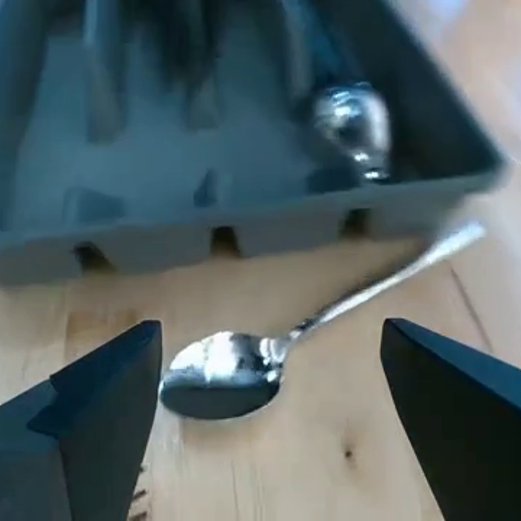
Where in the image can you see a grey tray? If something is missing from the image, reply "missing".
(31,238)
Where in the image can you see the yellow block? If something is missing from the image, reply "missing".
missing
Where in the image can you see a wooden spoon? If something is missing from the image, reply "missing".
missing
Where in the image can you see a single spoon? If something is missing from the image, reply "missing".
(248,368)
